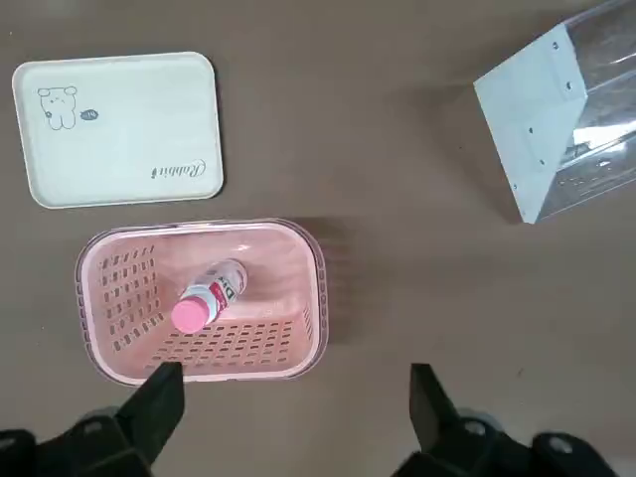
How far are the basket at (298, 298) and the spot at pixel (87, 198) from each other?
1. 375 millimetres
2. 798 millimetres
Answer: 1
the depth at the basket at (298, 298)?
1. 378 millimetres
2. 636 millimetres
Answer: 2
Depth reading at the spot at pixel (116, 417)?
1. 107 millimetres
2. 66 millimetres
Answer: 1
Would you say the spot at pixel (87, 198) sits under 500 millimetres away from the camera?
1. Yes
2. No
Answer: 2
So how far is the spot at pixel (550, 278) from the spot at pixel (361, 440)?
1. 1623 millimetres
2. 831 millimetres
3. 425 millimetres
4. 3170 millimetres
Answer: 3
